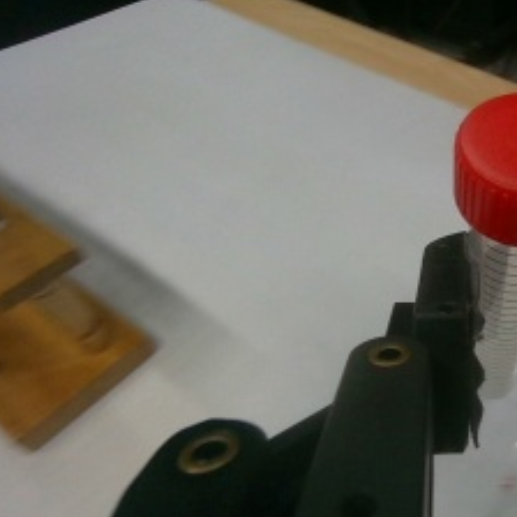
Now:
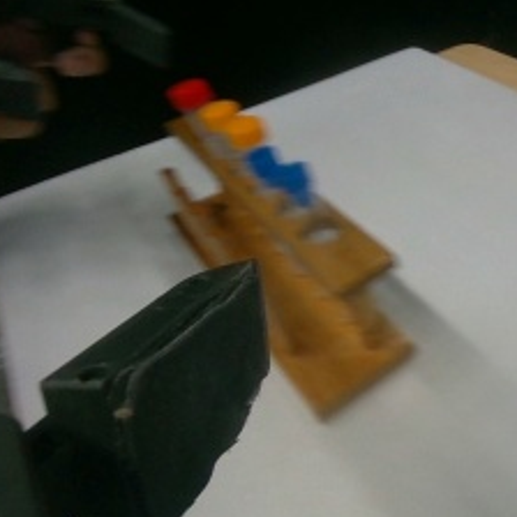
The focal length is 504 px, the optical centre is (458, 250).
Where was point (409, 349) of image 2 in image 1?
[149, 344]
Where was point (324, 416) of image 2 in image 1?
[31, 442]
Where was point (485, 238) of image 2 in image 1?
[247, 207]
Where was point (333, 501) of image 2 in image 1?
out of view
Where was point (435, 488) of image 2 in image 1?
hidden
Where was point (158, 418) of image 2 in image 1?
on the gripper
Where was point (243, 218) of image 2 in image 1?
out of view
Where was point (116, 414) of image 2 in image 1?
on the gripper
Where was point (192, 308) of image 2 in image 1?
on the gripper
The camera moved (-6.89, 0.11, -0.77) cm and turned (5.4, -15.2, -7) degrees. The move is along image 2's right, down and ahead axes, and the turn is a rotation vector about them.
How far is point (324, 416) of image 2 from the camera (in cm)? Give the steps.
In image 1: (31, 442)
Lens distortion: small
Without the rotation = (31, 442) rotated by (-5.4, 15.2, 7) degrees = (194, 422)
Shift in x = 194 − 324 = -130 px
Pixels from centre = 194 − 458 = -264 px
Depth = (focal length × move right − pixels from centre × move ahead) / shift = (504 × (-6.89) − (-264) × (-0.77)) / (-130) = (-3472.56 − 203.28) / (-130) = -3675.84 / (-130) = 28.3 cm
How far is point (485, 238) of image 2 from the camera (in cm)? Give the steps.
In image 1: (247, 207)
Lens distortion: small
Without the rotation = (247, 207) rotated by (-5.4, 15.2, 7) degrees = (395, 240)
Shift in x = 395 − 485 = -90 px
Pixels from centre = 395 − 458 = -63 px
Depth = (focal length × move right − pixels from centre × move ahead) / shift = (504 × (-6.89) − (-63) × (-0.77)) / (-90) = (-3472.56 − 48.51) / (-90) = -3521.07 / (-90) = 39.1 cm
